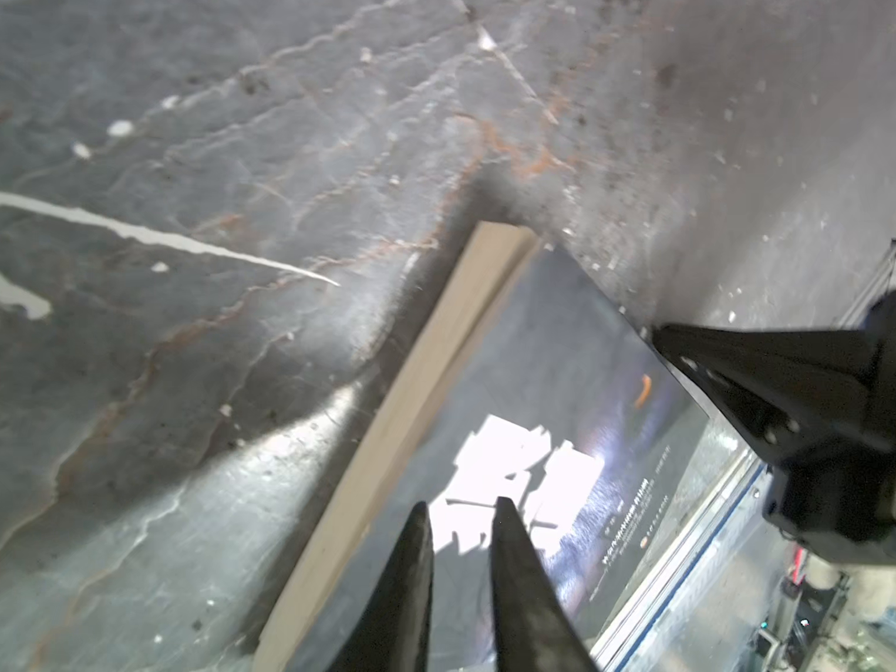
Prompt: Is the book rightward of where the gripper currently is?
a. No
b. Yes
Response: b. Yes

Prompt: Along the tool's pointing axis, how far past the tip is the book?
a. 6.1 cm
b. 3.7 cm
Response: a. 6.1 cm

